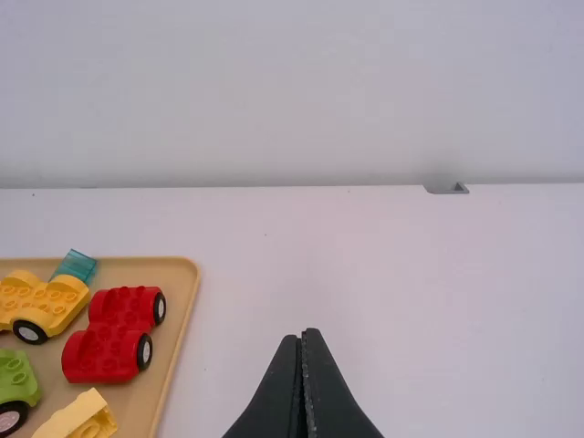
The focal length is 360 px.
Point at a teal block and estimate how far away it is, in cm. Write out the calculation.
Pixel: (78, 265)
Edges: (60, 263), (92, 278)
Size in the image = √((92 - 60)² + (278 - 263)²) = 35 px
Actual size ≈ 3.5 cm
Distance from the camera = focal length × actual size / size in the image = 360 × 3.5 / 35 = 36.0 cm
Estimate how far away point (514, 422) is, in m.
0.261
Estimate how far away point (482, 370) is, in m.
0.297
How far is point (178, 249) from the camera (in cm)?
42.8
